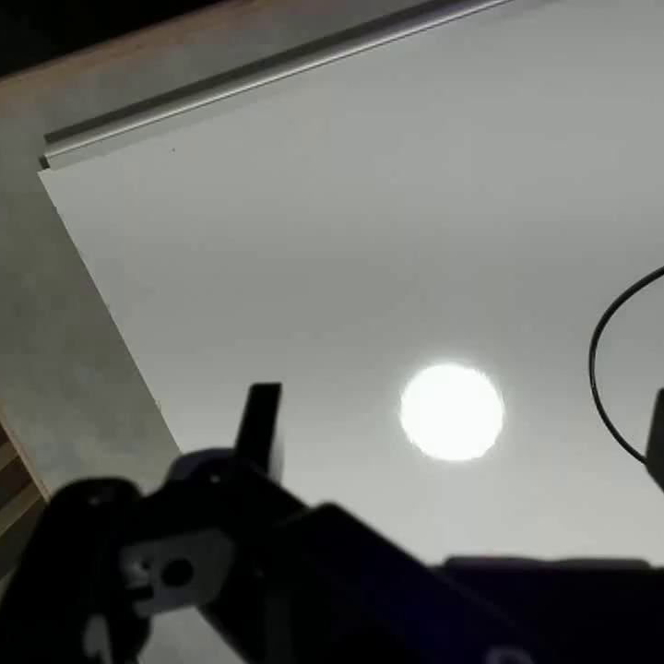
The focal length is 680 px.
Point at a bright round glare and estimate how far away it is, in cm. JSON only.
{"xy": [450, 404], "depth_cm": 57.9}
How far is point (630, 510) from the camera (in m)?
0.606
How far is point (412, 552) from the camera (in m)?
0.657
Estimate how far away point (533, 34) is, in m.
0.448
